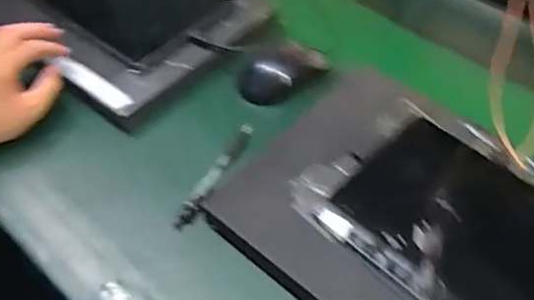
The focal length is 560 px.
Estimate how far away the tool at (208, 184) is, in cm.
55.9
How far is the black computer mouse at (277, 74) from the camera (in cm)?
64.6
